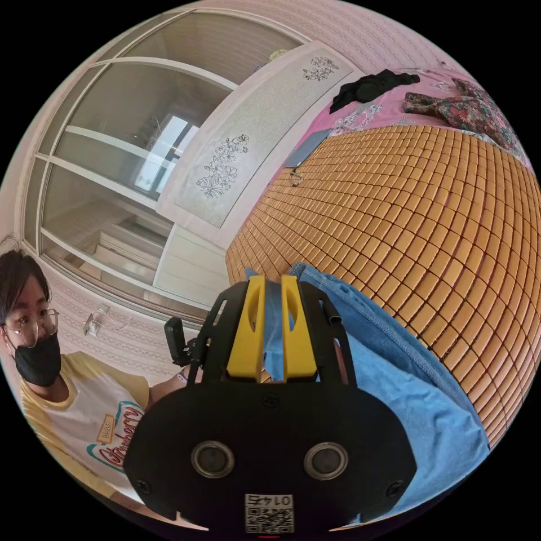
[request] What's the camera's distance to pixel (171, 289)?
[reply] about 123.6 cm
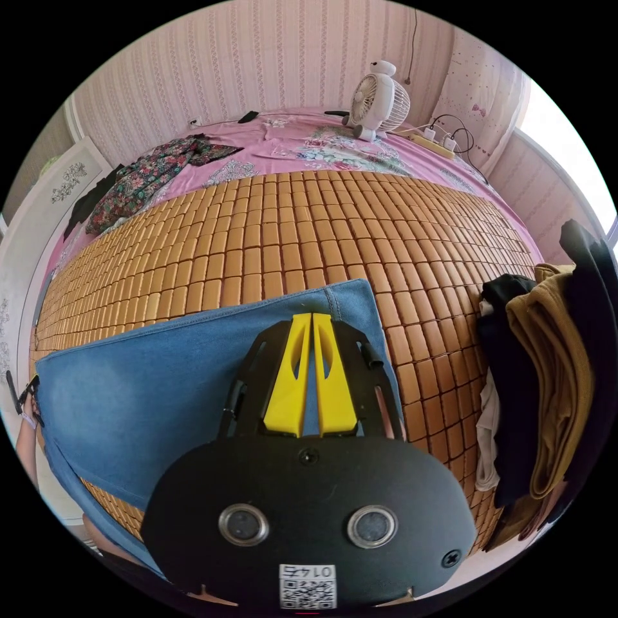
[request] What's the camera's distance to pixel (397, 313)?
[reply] about 18.2 cm
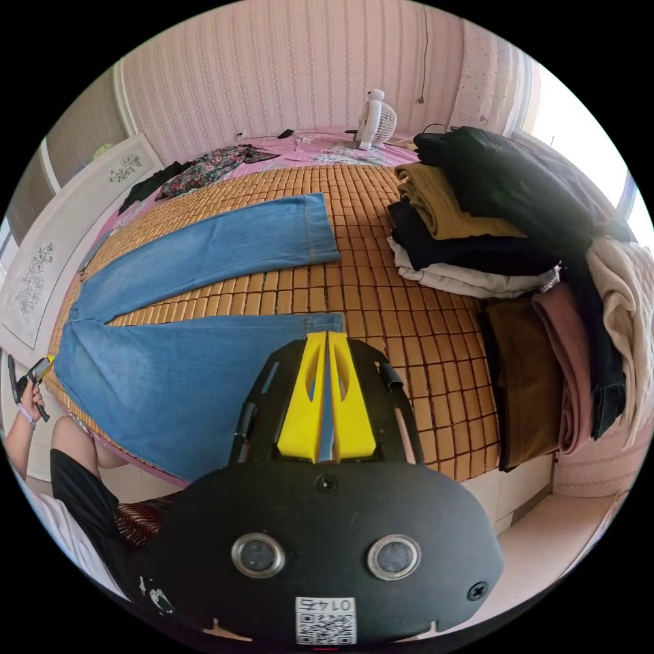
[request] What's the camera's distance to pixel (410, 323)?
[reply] about 25.0 cm
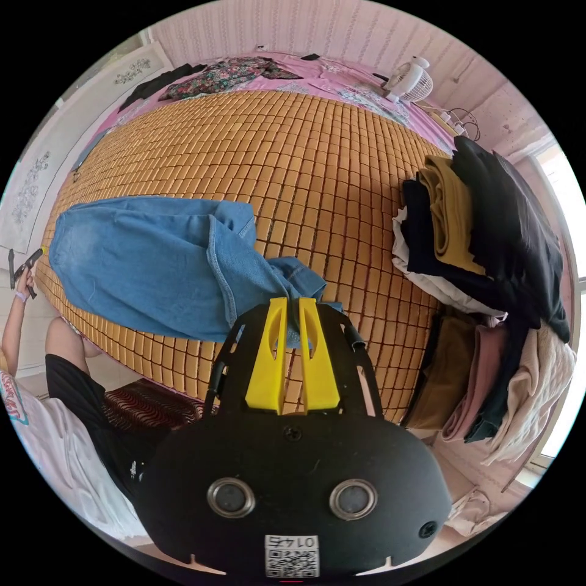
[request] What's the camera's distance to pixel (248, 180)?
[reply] about 26.7 cm
